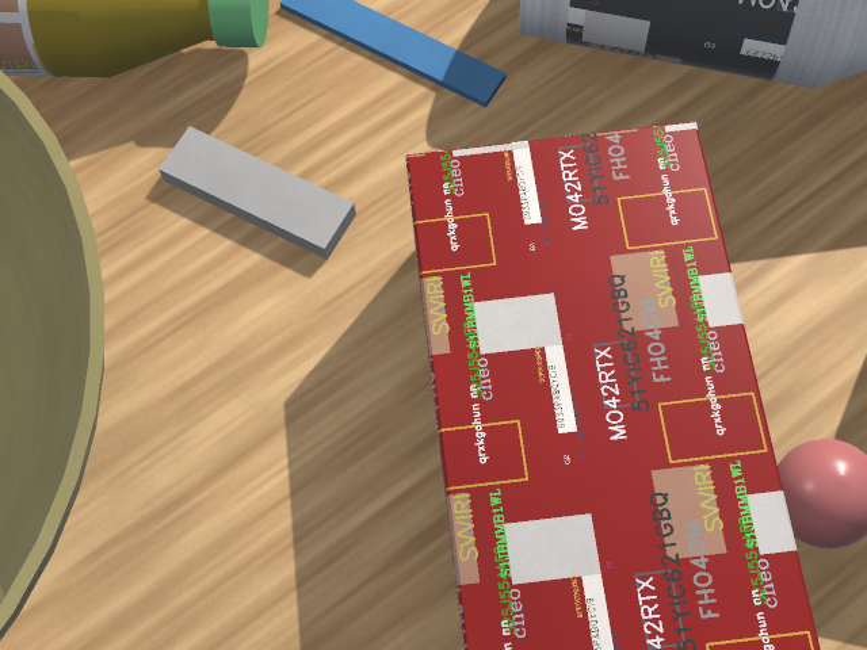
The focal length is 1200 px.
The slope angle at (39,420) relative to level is 46°.
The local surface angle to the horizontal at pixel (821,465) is 24°.
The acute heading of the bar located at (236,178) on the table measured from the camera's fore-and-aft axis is 57°.
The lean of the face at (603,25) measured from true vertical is 5°.
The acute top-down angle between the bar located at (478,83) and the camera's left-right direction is 31°.
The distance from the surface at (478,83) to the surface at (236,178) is 85 mm.
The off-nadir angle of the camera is 23°.
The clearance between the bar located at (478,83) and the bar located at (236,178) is 55 mm.
